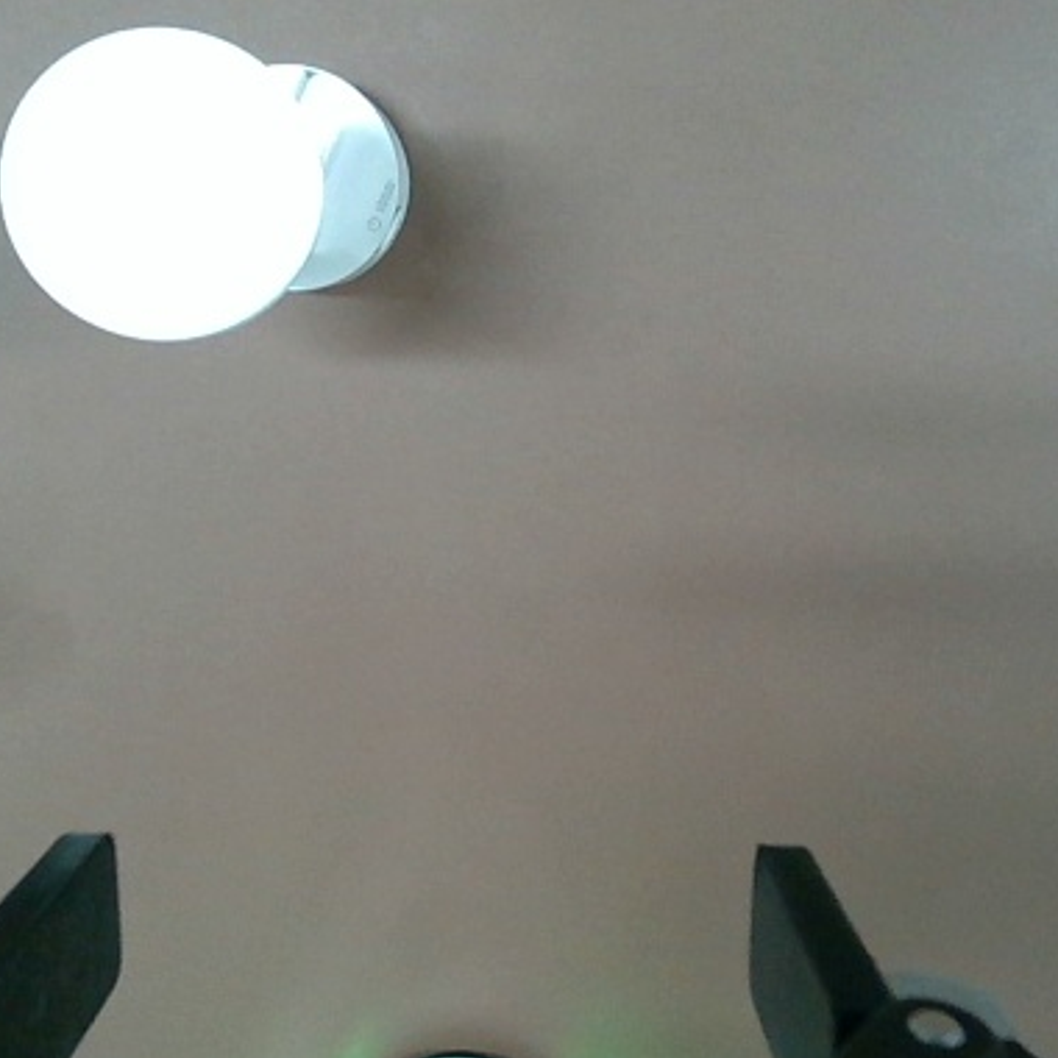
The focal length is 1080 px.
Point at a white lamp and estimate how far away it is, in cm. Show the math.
Pixel: (190, 182)
Endpoints: (204, 34), (204, 332)
Apparent span = 332 - 34 = 298 px
True span ~ 11.0 cm
Distance = focal length * true span / apparent span = 1080 * 11.0 / 298 = 39.9 cm
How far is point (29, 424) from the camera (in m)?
0.647
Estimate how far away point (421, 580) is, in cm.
65.5
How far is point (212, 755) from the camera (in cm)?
68.9
